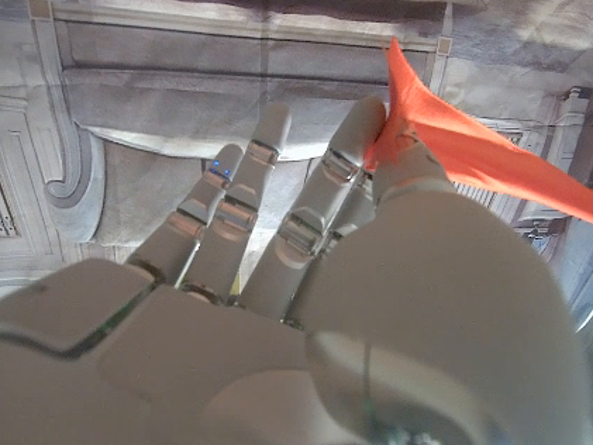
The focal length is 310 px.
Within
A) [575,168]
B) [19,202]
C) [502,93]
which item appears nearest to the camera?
[19,202]

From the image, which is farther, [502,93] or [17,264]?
[502,93]

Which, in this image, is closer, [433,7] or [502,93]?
[433,7]

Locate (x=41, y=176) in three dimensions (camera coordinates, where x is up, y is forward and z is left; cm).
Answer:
(6.6, 46.0, 40.1)

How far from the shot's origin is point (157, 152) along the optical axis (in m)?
0.491

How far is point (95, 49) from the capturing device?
1.380 ft

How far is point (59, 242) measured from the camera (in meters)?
0.506

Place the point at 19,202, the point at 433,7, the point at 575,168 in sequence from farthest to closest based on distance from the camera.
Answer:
the point at 575,168, the point at 433,7, the point at 19,202

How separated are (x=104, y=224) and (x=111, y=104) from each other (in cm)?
18.3

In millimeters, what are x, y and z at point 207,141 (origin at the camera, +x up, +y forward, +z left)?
(120, 498, 145)

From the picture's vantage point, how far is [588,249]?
946mm

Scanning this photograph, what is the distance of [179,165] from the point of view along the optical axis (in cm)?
50.0

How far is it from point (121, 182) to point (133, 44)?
0.628ft

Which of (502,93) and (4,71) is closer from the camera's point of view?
(4,71)

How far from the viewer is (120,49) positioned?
16.97 inches

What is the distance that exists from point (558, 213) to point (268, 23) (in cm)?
79.9

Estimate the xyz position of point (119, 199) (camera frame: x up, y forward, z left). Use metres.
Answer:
(0.036, 0.501, 0.299)

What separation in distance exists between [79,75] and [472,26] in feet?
2.073

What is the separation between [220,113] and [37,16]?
10.15 inches

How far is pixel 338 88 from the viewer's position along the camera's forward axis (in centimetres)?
52.8

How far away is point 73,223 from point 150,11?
330mm

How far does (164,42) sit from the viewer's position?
1.463ft

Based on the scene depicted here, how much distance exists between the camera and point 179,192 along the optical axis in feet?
1.678
